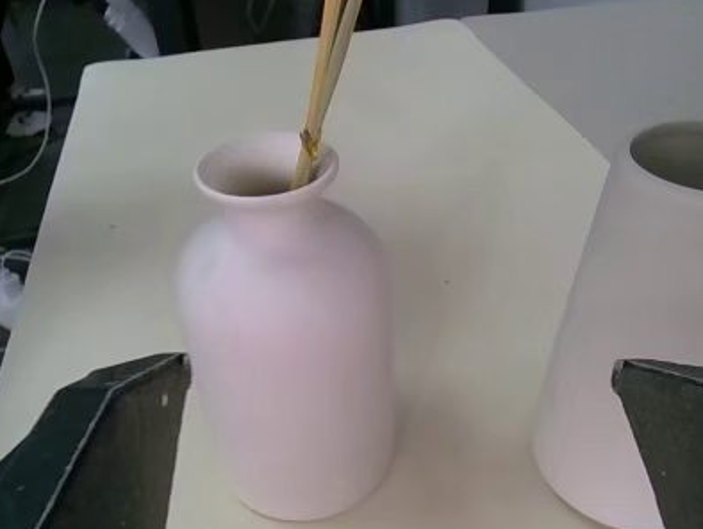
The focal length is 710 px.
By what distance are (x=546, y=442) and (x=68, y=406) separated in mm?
233

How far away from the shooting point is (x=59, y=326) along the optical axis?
0.39 m

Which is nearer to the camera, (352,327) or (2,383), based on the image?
(352,327)

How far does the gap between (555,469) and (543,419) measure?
2.0 centimetres

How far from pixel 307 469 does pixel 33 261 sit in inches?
10.80

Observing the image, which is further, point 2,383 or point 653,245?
point 2,383

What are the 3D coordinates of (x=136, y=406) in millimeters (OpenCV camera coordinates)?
(-25, 16, 80)

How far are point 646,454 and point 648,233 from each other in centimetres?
12.7

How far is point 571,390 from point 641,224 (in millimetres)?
72

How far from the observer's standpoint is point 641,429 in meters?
0.10

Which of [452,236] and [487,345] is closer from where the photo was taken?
[487,345]

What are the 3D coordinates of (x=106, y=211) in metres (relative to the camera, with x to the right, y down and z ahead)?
(-0.170, -0.036, 0.487)

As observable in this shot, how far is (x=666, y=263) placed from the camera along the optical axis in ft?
0.68

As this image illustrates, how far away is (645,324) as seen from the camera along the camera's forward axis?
8.63 inches

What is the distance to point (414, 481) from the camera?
289 mm

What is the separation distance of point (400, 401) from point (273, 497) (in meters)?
0.09

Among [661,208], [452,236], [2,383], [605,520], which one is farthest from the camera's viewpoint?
[452,236]

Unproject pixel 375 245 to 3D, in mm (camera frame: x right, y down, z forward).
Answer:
(8, -6, 243)

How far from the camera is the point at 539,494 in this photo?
0.28m

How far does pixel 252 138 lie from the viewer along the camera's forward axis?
241 mm

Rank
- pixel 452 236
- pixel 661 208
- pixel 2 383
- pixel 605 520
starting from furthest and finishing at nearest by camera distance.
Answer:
pixel 452 236
pixel 2 383
pixel 605 520
pixel 661 208

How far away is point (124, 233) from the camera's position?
0.46 metres

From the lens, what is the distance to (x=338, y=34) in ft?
0.67
